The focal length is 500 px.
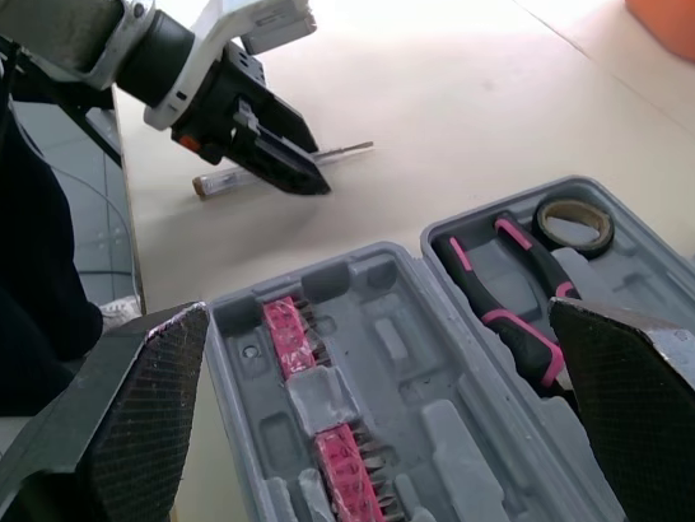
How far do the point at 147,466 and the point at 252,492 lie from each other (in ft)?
0.514

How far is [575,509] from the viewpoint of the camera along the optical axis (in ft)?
0.633

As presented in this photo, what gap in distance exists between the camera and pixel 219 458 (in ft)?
0.767

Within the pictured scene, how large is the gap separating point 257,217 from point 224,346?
4.21 inches

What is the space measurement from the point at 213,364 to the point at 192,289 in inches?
2.76

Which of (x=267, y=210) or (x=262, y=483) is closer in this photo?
(x=262, y=483)

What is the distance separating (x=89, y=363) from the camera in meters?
0.067

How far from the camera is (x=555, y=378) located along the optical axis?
23.1 centimetres

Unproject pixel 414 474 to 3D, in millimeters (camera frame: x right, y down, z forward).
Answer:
(29, 93, 215)

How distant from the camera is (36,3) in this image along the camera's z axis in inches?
9.34

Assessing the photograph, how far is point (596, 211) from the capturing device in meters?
0.303

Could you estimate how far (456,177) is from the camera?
0.347 metres

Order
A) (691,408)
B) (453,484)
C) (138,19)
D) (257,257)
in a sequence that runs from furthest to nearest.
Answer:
(257,257), (138,19), (453,484), (691,408)

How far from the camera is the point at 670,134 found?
36.6 cm

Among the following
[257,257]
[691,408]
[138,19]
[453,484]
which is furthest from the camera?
[257,257]

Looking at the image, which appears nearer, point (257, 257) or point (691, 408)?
point (691, 408)

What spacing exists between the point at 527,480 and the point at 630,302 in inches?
4.62

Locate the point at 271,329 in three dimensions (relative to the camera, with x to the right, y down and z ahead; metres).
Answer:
(-0.040, 0.036, 0.260)

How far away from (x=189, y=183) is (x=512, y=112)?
0.829ft

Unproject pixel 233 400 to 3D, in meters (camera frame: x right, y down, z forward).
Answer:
(-0.054, 0.066, 0.234)

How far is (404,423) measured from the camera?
231 millimetres

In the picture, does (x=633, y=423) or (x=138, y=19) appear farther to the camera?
(x=138, y=19)

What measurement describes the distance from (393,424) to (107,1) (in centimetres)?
25.0
